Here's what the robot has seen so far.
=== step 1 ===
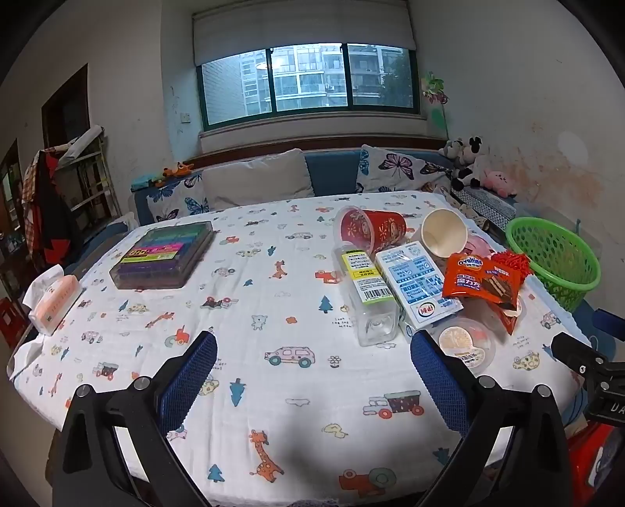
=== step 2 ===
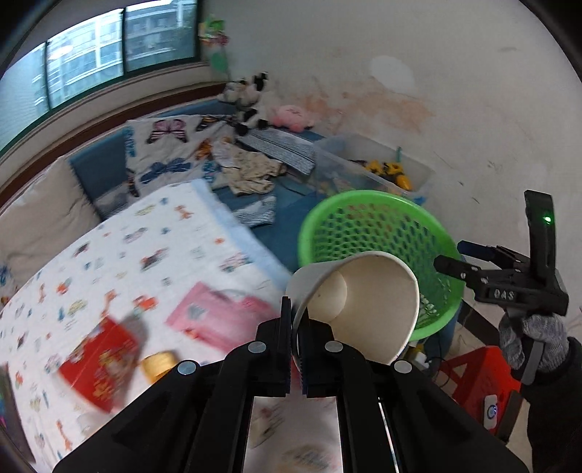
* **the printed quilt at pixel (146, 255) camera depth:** 320 millimetres
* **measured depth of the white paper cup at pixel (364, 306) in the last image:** 147 millimetres
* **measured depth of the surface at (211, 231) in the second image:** 366 millimetres
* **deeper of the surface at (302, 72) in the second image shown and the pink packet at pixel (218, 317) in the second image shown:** the surface at (302, 72) in the second image shown
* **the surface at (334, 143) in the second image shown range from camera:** 878 millimetres
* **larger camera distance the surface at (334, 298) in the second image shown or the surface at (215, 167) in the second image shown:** the surface at (215, 167) in the second image shown
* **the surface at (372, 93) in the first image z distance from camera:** 1760 millimetres
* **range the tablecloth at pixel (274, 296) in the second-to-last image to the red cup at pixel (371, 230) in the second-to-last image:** 172 millimetres
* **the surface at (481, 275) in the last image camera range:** 143 millimetres
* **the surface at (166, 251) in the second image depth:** 330 millimetres
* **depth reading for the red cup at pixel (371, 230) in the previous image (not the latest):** 345 millimetres
